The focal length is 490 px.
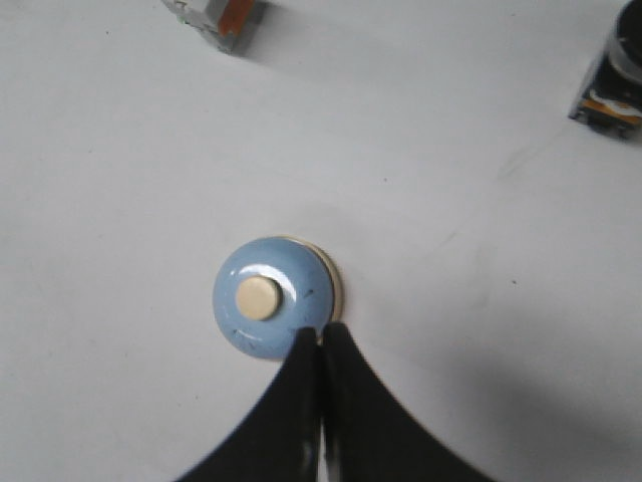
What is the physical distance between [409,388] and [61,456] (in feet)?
0.624

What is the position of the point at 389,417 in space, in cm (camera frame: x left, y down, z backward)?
(-1.1, 2.9, -7.6)

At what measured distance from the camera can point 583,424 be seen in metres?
0.228

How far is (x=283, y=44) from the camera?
0.287 meters

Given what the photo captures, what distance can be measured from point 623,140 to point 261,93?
0.623ft

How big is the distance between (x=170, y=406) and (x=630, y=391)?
0.224 m

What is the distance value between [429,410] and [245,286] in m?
0.108

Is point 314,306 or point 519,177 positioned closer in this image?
point 314,306

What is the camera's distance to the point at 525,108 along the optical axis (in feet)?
0.840

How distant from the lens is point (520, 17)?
26.5cm

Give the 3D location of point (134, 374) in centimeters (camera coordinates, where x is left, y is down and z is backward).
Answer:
(9.9, 7.8, -26.9)

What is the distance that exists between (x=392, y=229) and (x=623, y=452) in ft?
0.474

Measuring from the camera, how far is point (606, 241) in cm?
23.9

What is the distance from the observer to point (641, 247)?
236 mm

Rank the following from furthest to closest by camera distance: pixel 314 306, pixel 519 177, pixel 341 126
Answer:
pixel 341 126, pixel 519 177, pixel 314 306

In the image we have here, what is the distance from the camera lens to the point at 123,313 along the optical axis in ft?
0.906

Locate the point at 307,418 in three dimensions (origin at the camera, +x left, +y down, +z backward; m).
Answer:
(0.002, 0.029, -0.076)

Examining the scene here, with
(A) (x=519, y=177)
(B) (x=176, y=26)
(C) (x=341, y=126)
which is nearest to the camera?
(A) (x=519, y=177)

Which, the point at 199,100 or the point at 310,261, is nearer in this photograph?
the point at 310,261

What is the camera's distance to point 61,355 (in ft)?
0.914

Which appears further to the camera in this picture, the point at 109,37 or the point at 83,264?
the point at 109,37

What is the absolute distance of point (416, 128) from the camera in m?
0.265

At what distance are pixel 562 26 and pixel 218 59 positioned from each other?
18.9cm
